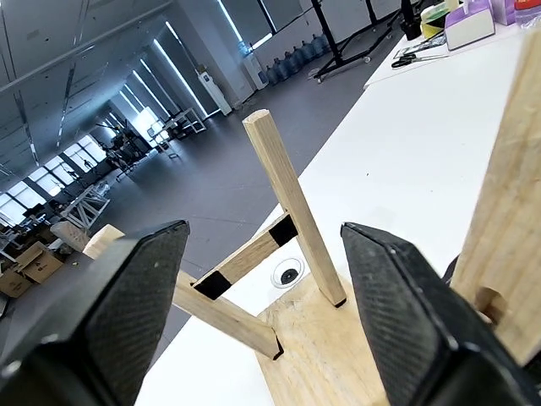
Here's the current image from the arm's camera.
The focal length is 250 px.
[request] Could you check which is nearer to the camera, the surface at (341,181) or the surface at (203,344)?
[reply] surface at (203,344)
[request] Estimate the distance that separates the surface at (341,181) and the surface at (307,380). (in cm) A rough figure will do.
[reply] 36
[request] I'd like the distance from the camera to the surface at (361,309). (in cm) A rough figure will do.
[reply] 8
[request] Of the surface at (402,205) and the surface at (215,289), which lies nearer to the camera?
[reply] surface at (215,289)
[request] Estimate, in the real 3D scene, the distance from the surface at (402,205) to the surface at (215,289). (in cm) A rough figure will do.
[reply] 29
[request] Are the camera and the surface at (212,290) separated by more than 29 centimeters? True or false?
[reply] false
[request] How far back from the lens is the surface at (307,380) in cm? A rough figure will do.
[reply] 24
